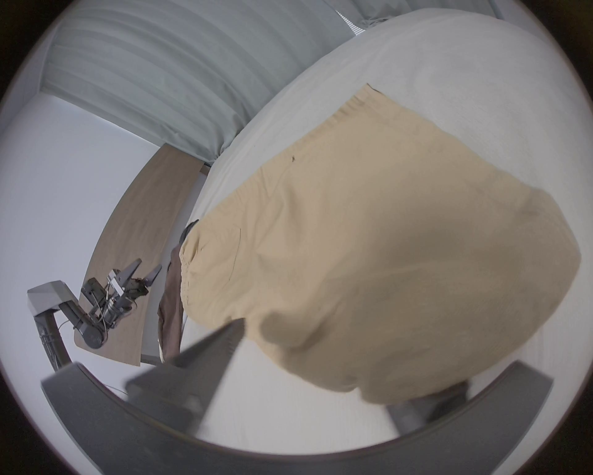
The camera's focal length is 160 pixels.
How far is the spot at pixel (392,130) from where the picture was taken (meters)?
Roughly 0.121 m.
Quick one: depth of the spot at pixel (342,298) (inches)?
Roughly 4.1 in.
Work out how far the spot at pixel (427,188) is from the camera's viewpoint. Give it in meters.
Around 0.089 m.
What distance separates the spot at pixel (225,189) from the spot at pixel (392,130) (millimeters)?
I get 485 mm.
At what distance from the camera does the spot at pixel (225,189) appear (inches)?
Estimated at 19.0 in.
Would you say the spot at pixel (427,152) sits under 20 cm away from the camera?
Yes
